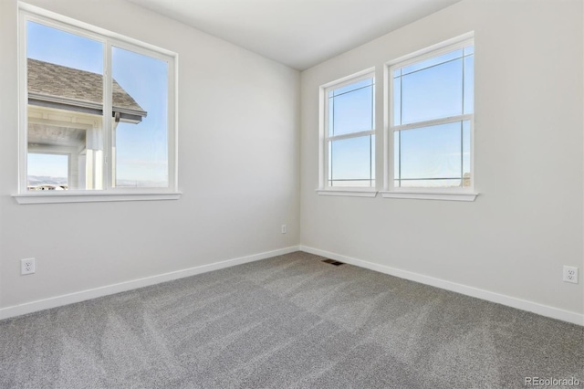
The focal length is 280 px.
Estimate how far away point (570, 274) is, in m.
2.100
